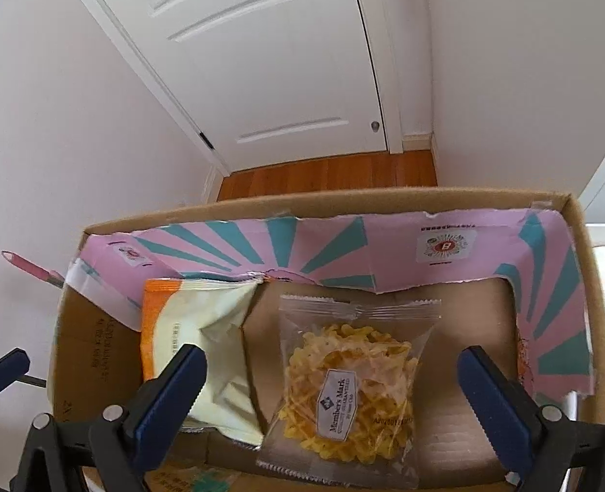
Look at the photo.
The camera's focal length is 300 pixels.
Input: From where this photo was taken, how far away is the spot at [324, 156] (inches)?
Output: About 50.8 inches from the camera.
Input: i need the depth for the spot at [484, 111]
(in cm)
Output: 38.7 centimeters from the camera.
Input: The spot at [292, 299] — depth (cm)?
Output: 20.9 centimeters, roughly.
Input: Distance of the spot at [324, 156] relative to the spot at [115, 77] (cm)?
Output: About 94.2 centimeters, straight-line.
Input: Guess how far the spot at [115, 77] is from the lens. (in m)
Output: Around 0.775 meters.
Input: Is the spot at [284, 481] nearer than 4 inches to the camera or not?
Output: no
